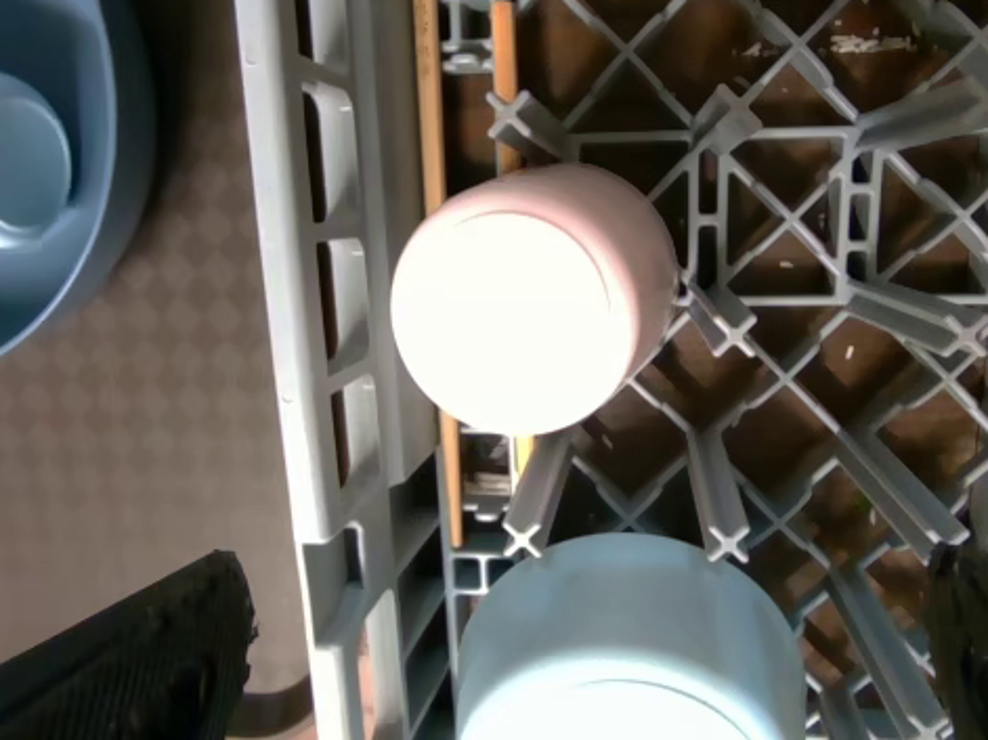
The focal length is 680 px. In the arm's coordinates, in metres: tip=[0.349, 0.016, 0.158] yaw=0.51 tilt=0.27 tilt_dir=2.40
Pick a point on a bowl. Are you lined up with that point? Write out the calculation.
Bowl: pixel (621, 646)
Spot straight below the gripper: (612, 378)
Gap right in the image ≈ 0.007 m
Gap up in the image ≈ -0.058 m
Image right, in the arm's axes = (cos(yaw), sin(yaw)) = (cos(0.51), sin(0.51)) = (0.873, 0.488)
Image up, in the arm's axes = (-sin(yaw), cos(yaw)) = (-0.488, 0.873)
Move = gap right × image right + gap up × image up = 0.007 × (0.873, 0.488) + (-0.058) × (-0.488, 0.873) = (0.034, -0.047) m
Target = tip + move = (0.349, 0.016) + (0.034, -0.047) = (0.383, -0.031) m
Distance to move = √(0.034² + (-0.047)²) = 0.058 m
Lined up (within 0.02 m)? 0.058 ≥ 0.02, so no
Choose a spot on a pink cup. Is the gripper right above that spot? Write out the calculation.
Pink cup: pixel (527, 300)
Spot straight below the gripper: (612, 378)
Gap right in the image ≈ -0.014 m
Gap up in the image ≈ 0.038 m
Image right, in the arm's axes = (cos(yaw), sin(yaw)) = (cos(0.51), sin(0.51)) = (0.873, 0.488)
Image up, in the arm's axes = (-sin(yaw), cos(yaw)) = (-0.488, 0.873)
Move = gap right × image right + gap up × image up = -0.014 × (0.873, 0.488) + 0.038 × (-0.488, 0.873) = (-0.031, 0.026) m
Target = tip + move = (0.349, 0.016) + (-0.031, 0.026) = (0.318, 0.042) m
Distance to move = √((-0.031)² + 0.026²) = 0.040 m
Lined up (within 0.02 m)? 0.040 ≥ 0.02, so no
